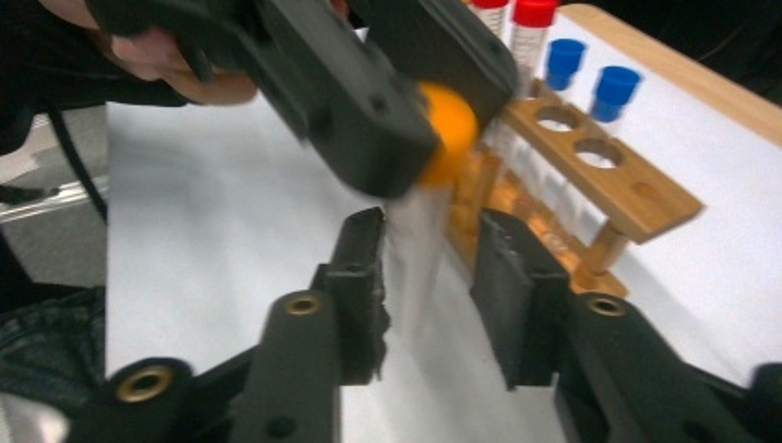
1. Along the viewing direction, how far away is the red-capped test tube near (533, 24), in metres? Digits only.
0.193
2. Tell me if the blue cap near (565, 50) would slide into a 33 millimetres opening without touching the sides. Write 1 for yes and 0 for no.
1
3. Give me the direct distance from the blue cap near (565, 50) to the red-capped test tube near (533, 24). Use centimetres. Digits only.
2.3
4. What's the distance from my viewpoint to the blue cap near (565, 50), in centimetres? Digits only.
18.1
